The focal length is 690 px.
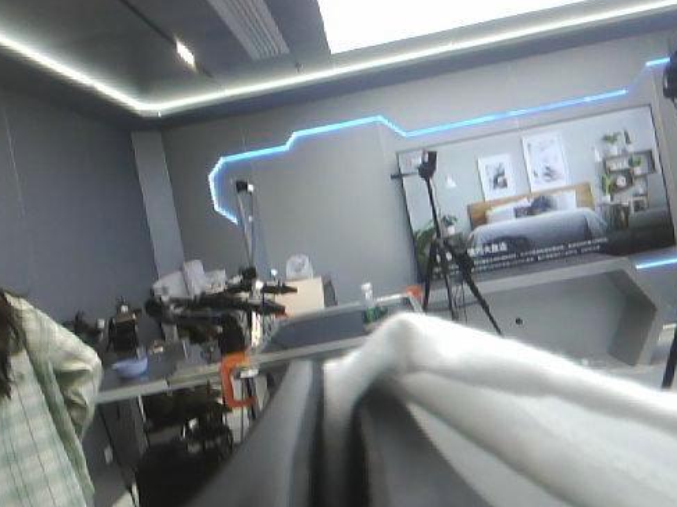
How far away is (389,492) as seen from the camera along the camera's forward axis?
7.8 centimetres

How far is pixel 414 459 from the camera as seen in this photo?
0.279 feet

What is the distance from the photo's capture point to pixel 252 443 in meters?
0.089

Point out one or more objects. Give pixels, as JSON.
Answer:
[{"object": "T-shirt", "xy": [548, 459]}]

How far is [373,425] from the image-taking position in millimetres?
93

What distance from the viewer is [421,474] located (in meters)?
0.082
